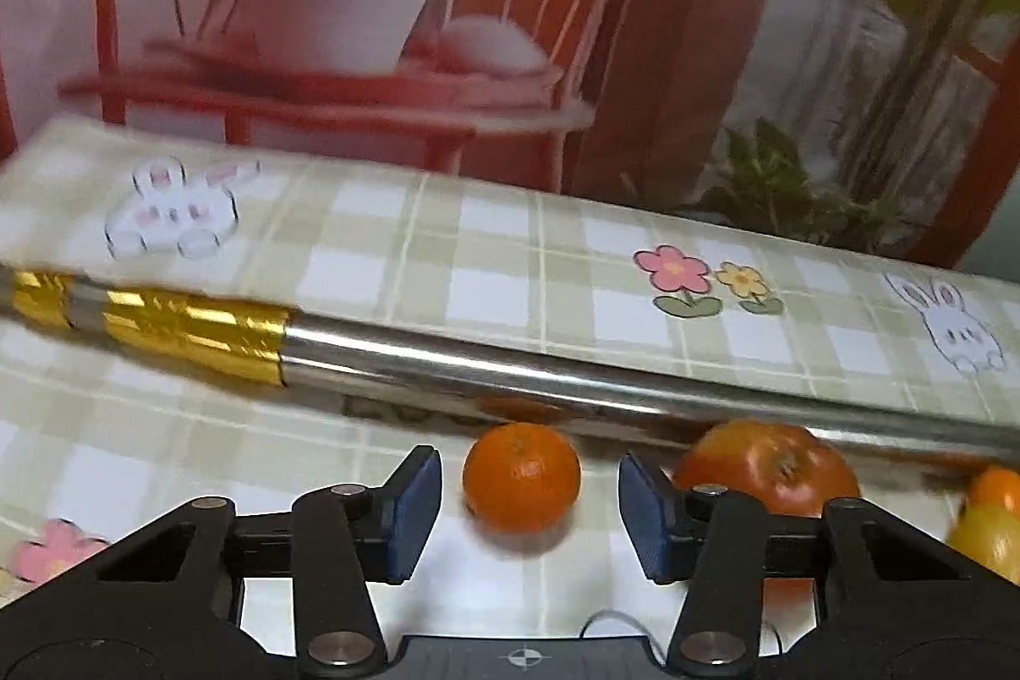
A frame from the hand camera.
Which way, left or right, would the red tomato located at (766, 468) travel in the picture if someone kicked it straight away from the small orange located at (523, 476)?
Right

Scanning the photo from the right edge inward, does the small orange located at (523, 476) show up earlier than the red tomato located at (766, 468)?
No

